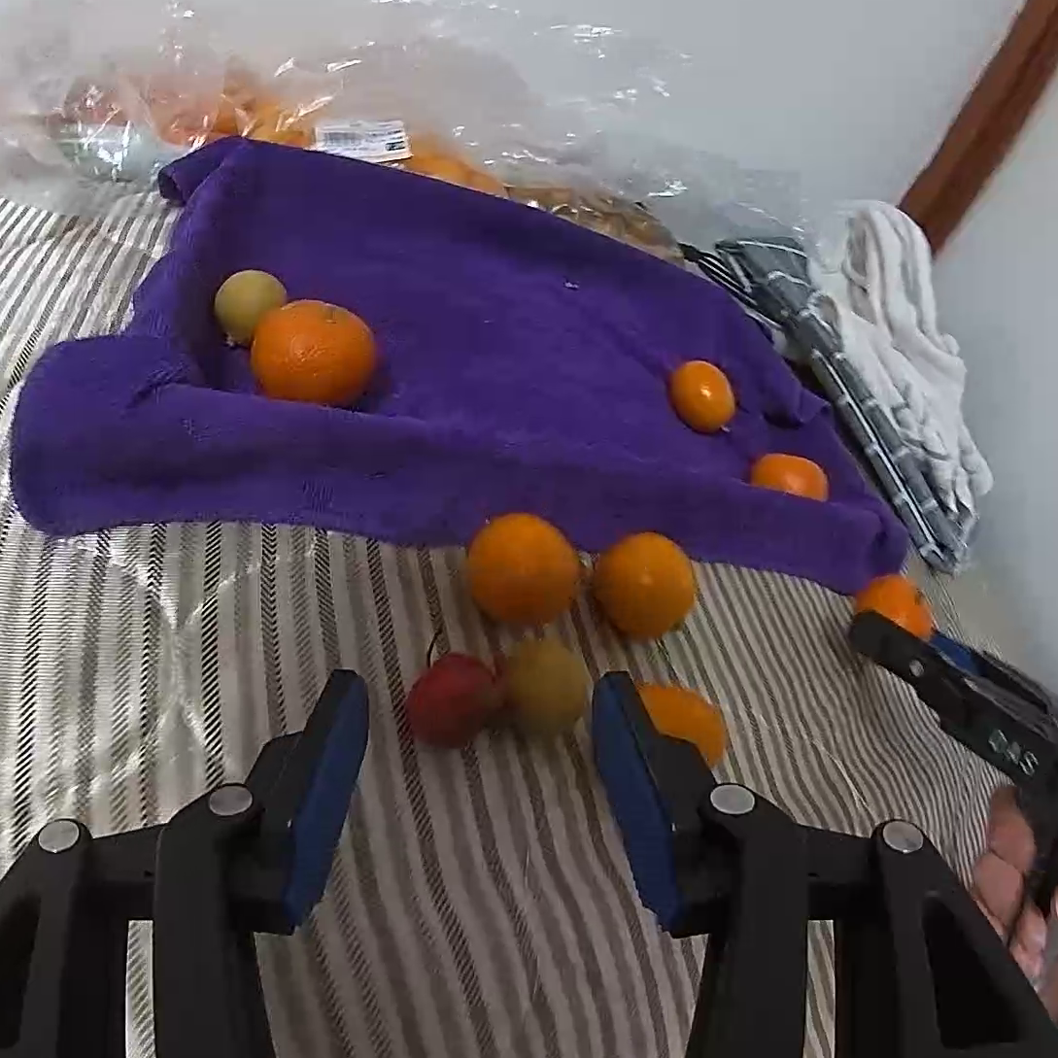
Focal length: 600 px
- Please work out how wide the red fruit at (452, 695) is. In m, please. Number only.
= 0.025
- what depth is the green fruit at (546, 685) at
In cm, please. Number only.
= 14.5
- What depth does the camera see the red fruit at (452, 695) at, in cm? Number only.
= 13.5
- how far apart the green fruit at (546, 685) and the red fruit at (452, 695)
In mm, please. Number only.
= 25
